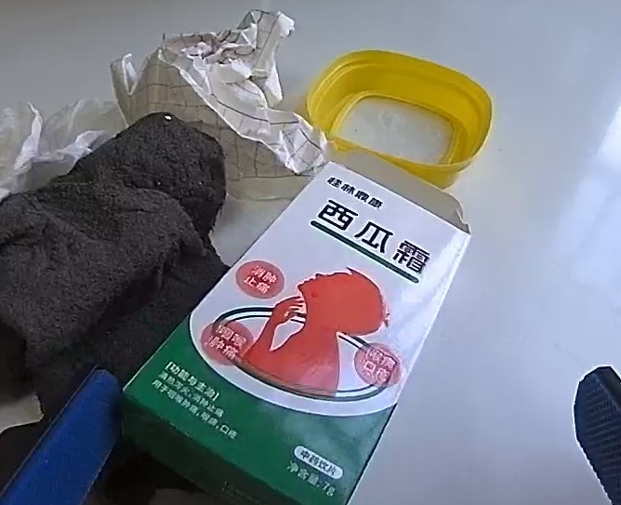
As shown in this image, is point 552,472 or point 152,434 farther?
point 552,472

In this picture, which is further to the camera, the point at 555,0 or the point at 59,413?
the point at 555,0

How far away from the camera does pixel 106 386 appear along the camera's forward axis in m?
0.111

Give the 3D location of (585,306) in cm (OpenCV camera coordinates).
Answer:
(9.6, 2.0, 18.4)

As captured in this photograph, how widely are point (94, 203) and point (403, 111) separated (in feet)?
0.494

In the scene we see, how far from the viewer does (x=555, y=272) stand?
0.193 meters

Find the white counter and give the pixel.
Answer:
(582, 166)

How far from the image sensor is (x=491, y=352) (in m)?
0.171

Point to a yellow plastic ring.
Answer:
(401,114)

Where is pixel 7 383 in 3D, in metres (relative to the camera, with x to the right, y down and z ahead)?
(-0.084, 0.037, 0.140)

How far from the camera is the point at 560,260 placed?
197mm

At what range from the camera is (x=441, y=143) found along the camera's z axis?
0.764 ft

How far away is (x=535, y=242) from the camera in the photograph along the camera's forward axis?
0.664ft

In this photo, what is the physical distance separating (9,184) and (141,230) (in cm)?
3.9

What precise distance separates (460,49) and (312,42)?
0.268ft

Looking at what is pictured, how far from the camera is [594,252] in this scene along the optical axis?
20.1cm

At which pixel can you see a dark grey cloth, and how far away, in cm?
(80, 268), 13.3 cm

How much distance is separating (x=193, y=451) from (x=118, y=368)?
0.178 feet

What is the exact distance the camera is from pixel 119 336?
0.158 meters

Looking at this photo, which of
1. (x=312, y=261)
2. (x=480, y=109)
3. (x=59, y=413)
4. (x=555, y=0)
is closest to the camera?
(x=59, y=413)
